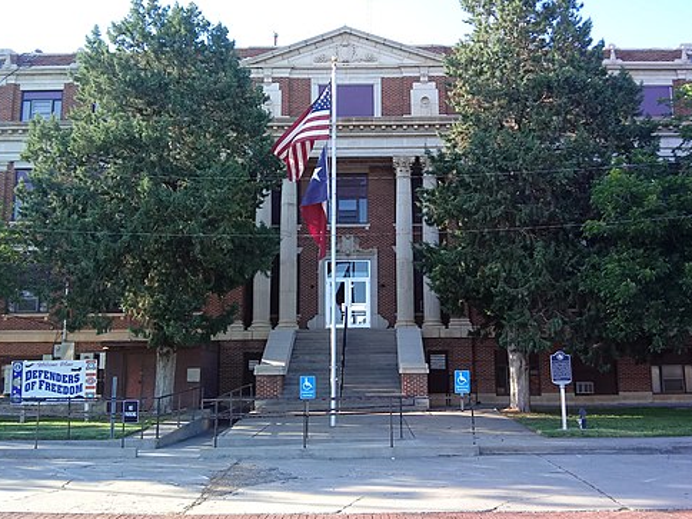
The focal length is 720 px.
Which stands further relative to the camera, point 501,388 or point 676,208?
point 501,388

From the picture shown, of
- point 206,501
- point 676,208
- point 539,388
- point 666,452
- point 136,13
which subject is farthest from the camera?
point 539,388

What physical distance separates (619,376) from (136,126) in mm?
22088

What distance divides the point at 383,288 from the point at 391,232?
2562mm

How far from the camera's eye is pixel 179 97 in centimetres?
2320

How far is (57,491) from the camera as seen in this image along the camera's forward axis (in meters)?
12.0

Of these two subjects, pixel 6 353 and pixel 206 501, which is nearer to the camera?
pixel 206 501

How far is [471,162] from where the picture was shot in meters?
23.1

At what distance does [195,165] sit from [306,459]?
37.3 ft

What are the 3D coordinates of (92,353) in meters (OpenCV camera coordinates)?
(-10.21, 3.79, 29.43)

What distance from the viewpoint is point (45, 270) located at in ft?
83.5

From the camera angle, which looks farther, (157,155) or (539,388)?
(539,388)

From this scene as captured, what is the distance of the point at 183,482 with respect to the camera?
1269cm

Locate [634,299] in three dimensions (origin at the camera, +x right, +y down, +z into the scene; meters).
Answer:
(8.14, 1.13, 20.21)

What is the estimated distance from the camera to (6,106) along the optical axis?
34383 millimetres

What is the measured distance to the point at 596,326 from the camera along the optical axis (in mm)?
22767

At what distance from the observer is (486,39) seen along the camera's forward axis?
25317 mm

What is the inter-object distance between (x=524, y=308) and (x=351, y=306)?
37.3ft

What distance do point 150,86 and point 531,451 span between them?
638 inches

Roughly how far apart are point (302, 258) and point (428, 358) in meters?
7.23

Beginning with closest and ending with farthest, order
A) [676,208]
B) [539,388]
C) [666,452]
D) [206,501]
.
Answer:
[206,501]
[666,452]
[676,208]
[539,388]

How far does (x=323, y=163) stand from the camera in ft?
68.8

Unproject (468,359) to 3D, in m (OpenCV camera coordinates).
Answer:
(5.22, 4.27, 30.77)
